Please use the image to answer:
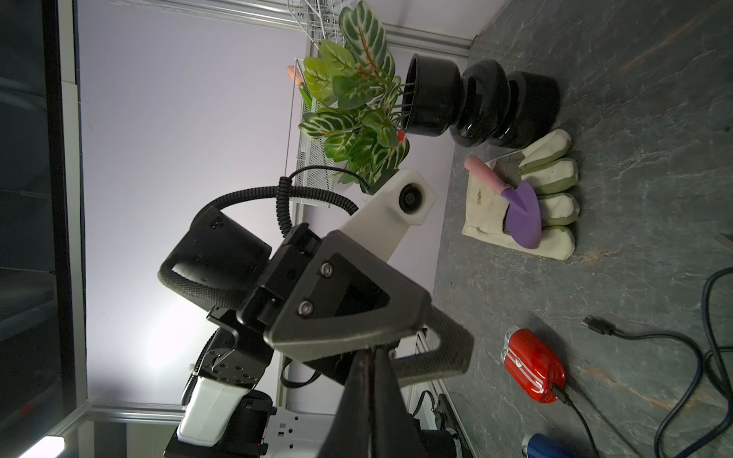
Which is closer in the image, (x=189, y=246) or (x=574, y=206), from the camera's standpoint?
(x=189, y=246)

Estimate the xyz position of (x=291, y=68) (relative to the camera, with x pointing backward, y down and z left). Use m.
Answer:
(-0.636, -0.355, 0.191)

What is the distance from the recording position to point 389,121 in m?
0.29

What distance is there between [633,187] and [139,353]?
42.37 inches

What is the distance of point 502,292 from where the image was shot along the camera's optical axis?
0.39 metres

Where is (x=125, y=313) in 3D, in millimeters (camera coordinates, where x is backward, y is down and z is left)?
(-710, 236, 673)

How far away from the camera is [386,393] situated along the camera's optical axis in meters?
0.07

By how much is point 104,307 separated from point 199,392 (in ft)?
2.45

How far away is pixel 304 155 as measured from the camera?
2.117 feet

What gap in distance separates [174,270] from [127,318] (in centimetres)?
79.9

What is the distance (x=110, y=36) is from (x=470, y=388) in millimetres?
1084

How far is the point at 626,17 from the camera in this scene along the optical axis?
24.2 cm

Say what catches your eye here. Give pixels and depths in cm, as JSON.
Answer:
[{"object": "purple trowel", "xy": [523, 207], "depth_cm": 34.0}]

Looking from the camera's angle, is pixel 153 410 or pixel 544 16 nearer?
pixel 544 16

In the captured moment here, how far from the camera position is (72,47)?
628 millimetres

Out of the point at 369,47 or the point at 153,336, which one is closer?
the point at 369,47

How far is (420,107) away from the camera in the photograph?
1.043 ft

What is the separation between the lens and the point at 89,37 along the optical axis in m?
0.63
